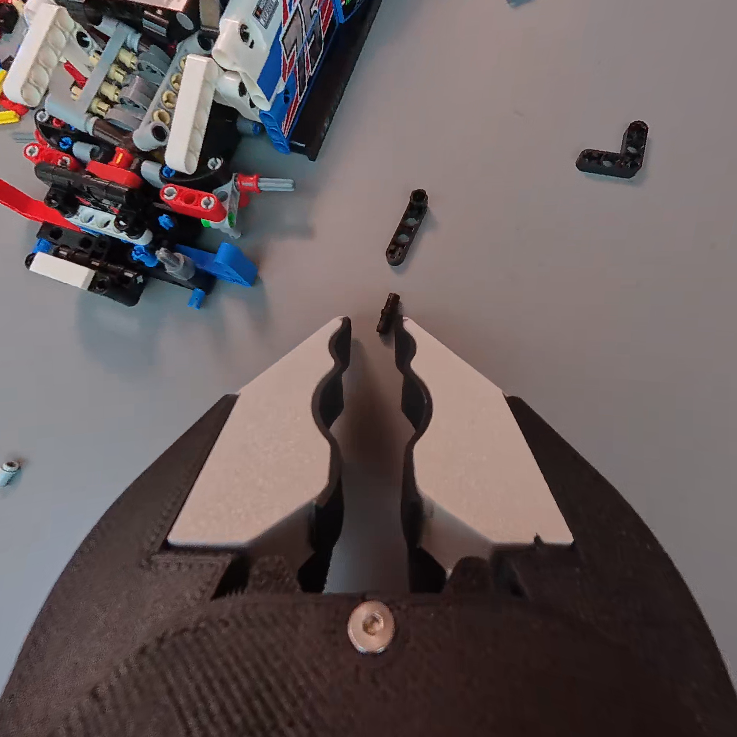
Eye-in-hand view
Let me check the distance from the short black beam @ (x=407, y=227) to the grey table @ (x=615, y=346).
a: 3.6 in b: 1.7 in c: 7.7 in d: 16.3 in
a

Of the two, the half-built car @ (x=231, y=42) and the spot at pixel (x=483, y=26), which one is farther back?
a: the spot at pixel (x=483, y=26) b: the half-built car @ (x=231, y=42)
a

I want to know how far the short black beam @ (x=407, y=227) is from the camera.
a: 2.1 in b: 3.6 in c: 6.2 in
c

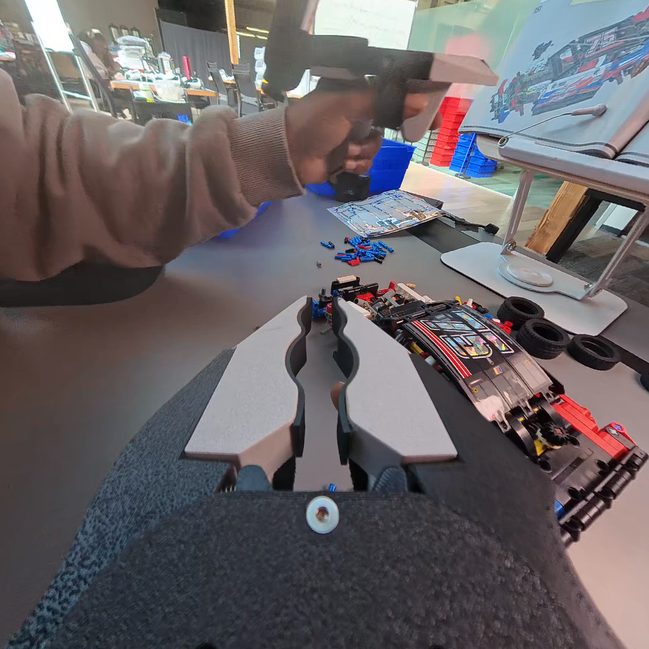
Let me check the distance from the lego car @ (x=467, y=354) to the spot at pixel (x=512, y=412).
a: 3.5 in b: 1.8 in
b

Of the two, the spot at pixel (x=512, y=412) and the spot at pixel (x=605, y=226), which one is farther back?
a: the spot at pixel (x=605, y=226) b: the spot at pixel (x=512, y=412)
a

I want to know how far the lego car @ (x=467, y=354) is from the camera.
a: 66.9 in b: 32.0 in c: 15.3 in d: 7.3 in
d

